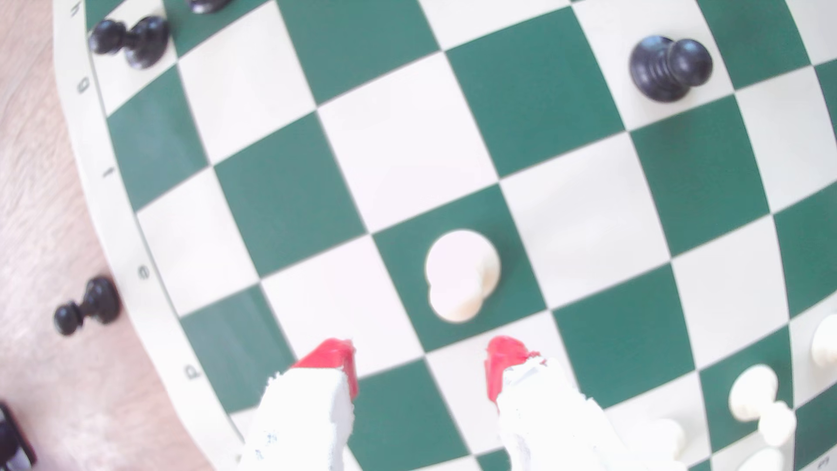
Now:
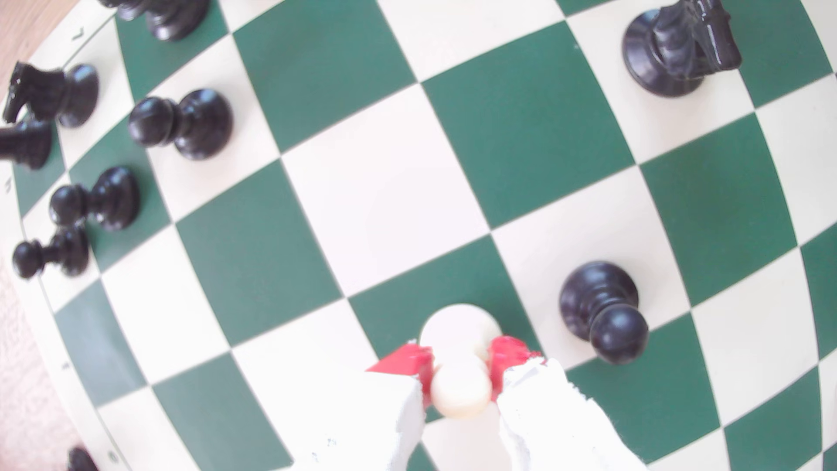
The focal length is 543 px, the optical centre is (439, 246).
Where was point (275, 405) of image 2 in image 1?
[354, 165]
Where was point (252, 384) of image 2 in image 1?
[331, 145]
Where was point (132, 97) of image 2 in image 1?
out of view
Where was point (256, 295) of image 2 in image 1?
[351, 56]
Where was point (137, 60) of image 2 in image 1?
out of view
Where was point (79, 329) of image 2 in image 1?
[136, 125]
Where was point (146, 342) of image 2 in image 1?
[217, 119]
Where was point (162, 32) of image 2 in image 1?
out of view
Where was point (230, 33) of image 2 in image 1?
out of view
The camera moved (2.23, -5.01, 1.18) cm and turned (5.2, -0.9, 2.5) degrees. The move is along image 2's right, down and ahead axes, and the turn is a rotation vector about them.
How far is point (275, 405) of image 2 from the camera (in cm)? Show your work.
In image 1: (354, 165)
Lens distortion: too large to triangulate
Depth by eye ≈ 13.2 cm
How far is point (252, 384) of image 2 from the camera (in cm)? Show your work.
In image 1: (331, 145)
Lens distortion: too large to triangulate
Depth by eye ≈ 13.2 cm
